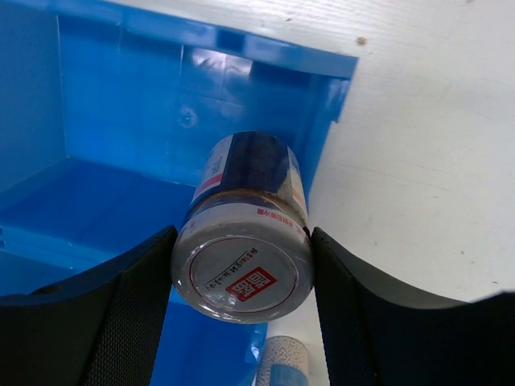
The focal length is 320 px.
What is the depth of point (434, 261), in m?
0.307
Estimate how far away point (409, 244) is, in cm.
30.2
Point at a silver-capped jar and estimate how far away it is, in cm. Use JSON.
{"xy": [242, 260], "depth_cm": 12.6}
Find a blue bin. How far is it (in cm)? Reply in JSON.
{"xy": [121, 96], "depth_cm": 26.5}
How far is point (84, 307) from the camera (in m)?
0.069
